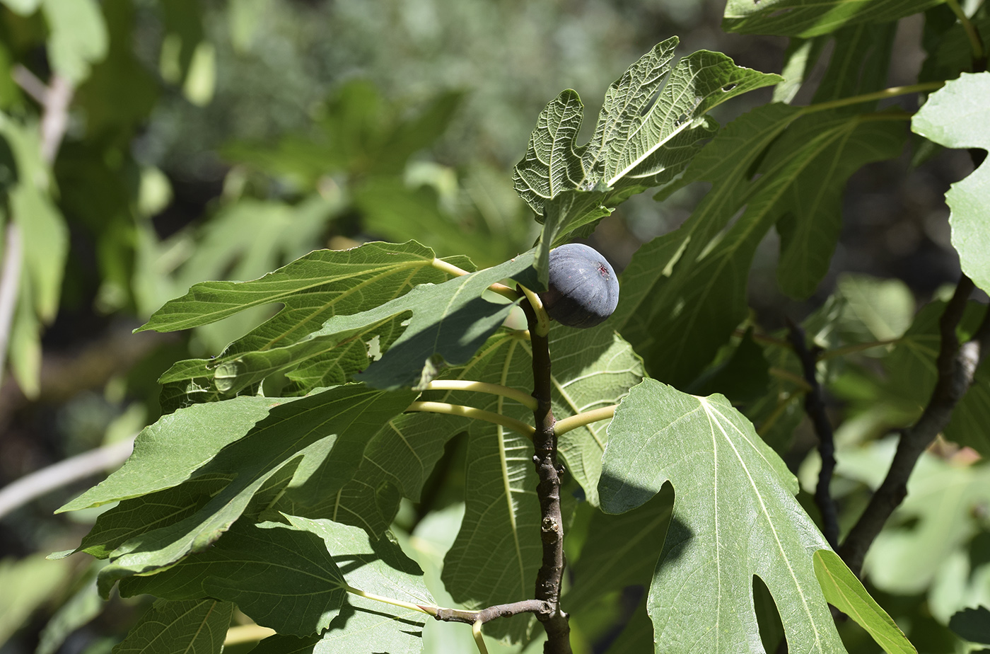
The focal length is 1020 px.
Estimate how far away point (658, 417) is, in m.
0.445
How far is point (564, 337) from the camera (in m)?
0.531
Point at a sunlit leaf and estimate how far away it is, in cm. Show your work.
Position in the image: (629, 132)
Opposite edges: (524, 197), (747, 69)
Apparent span = √((747 − 524)² + (197 − 69)²) = 257 px
Real span ≈ 11.4 cm
Depth = focal length × real span ÷ apparent span = 1020 × 11.4 ÷ 257 = 45.2 cm
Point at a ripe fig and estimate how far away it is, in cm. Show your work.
Position in the image: (580, 287)
Opposite edges: (572, 243), (586, 326)
Apparent span = √((586 − 572)² + (326 − 243)²) = 84 px
Real span ≈ 3.8 cm
Depth = focal length × real span ÷ apparent span = 1020 × 3.8 ÷ 84 = 46.1 cm
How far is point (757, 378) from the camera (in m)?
0.609
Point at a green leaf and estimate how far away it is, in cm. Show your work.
Position in the image: (254, 468)
Opposite edges: (100, 575), (412, 393)
Apparent span = √((412 − 100)² + (575 − 393)²) = 361 px
Real span ≈ 15.5 cm
Depth = focal length × real span ÷ apparent span = 1020 × 15.5 ÷ 361 = 43.8 cm
